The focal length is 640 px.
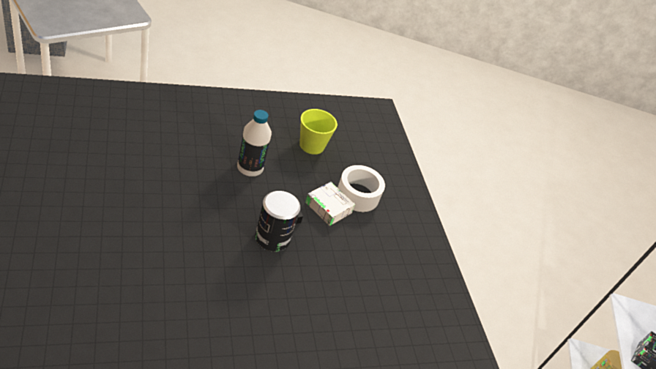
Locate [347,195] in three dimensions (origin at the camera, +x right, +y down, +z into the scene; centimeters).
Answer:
(4.3, 2.4, 142.6)

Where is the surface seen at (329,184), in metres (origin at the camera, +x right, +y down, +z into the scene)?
(0.002, 0.001, 1.438)

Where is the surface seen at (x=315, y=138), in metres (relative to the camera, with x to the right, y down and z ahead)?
(-0.028, -0.108, 1.492)

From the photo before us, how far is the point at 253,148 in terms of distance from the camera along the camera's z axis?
1.38 metres

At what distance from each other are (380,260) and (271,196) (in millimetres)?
278

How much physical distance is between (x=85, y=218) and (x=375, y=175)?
2.058 ft

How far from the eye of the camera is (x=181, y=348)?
3.650 feet

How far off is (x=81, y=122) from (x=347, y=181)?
60.9 cm

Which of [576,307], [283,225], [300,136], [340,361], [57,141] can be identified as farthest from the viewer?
[576,307]

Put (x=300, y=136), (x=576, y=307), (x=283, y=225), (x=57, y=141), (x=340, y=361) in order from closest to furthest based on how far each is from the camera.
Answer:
1. (x=340, y=361)
2. (x=283, y=225)
3. (x=57, y=141)
4. (x=300, y=136)
5. (x=576, y=307)

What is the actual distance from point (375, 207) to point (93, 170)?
2.024 ft

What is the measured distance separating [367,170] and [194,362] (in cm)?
59.5

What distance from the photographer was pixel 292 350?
1.16 metres

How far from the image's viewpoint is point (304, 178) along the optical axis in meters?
1.48

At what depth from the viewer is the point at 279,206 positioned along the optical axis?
1.25 m

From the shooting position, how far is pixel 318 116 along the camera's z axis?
154.7cm

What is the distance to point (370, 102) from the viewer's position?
174.0cm

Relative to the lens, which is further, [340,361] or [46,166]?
[46,166]

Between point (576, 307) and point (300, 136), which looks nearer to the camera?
point (300, 136)

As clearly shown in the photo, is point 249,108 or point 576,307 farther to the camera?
point 576,307

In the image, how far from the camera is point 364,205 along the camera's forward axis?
1430mm

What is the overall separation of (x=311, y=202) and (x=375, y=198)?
0.475ft

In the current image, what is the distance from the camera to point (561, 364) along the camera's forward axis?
2.37 meters
